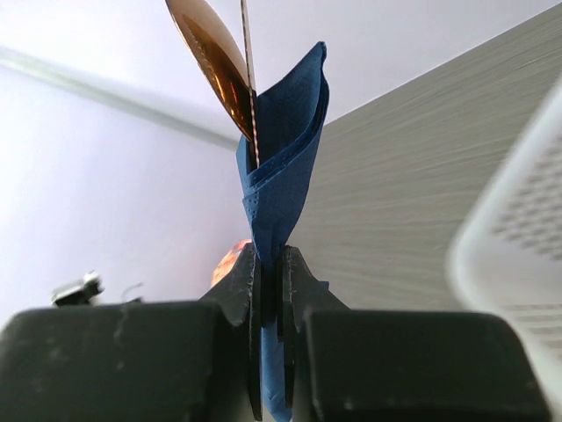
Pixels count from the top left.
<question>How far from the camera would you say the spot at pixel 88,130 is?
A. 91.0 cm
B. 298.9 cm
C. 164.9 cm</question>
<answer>A</answer>
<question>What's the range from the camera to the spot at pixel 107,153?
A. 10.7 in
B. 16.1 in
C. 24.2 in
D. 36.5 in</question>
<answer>D</answer>
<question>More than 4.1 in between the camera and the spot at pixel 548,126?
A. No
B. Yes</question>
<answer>B</answer>
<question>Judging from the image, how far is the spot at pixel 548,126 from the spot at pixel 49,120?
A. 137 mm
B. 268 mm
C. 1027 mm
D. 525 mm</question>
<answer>C</answer>
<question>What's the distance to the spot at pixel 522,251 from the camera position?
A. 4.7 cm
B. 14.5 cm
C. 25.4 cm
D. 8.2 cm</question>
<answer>C</answer>
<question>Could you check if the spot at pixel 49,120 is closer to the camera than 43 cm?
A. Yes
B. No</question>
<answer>B</answer>
